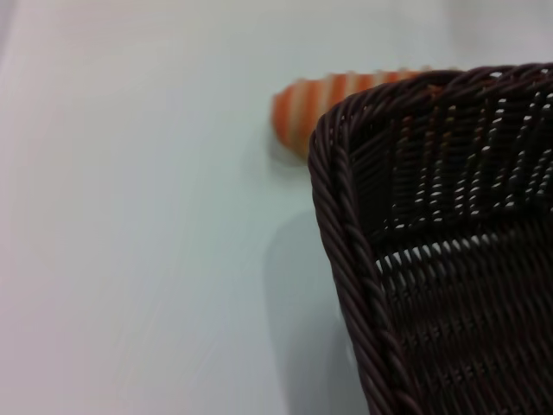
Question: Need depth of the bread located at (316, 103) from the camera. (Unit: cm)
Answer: Roughly 41.7 centimeters.

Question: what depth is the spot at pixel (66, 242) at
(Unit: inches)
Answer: Roughly 15.5 inches.

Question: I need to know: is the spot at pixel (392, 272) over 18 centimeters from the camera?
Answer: Yes.

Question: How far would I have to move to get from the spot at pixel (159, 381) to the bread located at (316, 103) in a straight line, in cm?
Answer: Roughly 23.6 centimeters.

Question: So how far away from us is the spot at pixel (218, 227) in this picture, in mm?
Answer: Roughly 406 millimeters.

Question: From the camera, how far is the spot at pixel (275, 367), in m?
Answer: Roughly 0.356 meters.

